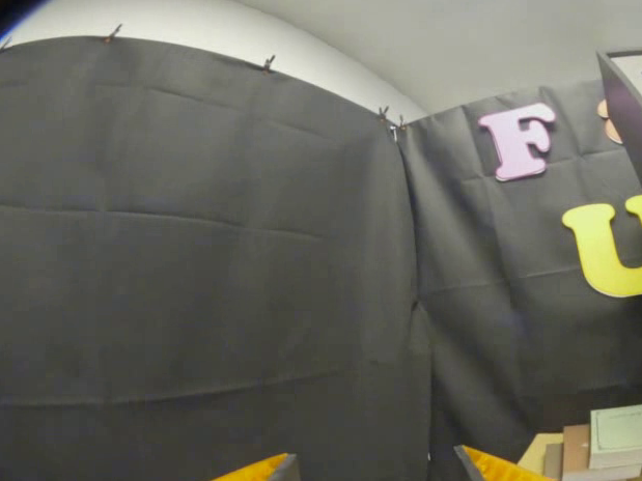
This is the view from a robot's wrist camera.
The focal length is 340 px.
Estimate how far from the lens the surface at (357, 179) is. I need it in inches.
44.1 in or so.

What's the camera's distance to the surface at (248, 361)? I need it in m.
Looks like 0.641 m.

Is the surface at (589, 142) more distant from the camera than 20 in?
Yes

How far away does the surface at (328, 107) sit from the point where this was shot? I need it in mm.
Around 1182 mm.

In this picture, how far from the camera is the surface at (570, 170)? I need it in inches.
33.5 in or so.

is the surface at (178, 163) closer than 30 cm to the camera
No

